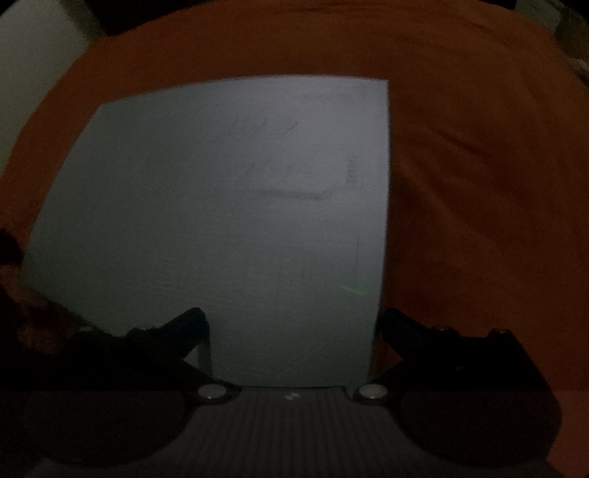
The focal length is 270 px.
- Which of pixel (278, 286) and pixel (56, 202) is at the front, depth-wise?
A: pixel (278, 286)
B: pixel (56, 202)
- A
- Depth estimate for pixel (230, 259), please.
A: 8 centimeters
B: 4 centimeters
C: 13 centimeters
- C
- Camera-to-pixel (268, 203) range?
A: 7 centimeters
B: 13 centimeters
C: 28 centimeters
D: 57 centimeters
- B
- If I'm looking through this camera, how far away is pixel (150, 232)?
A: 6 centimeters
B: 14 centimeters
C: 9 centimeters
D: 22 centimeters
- B
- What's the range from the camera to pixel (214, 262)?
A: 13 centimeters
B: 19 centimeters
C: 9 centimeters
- A
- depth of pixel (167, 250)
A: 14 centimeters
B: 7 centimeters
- A
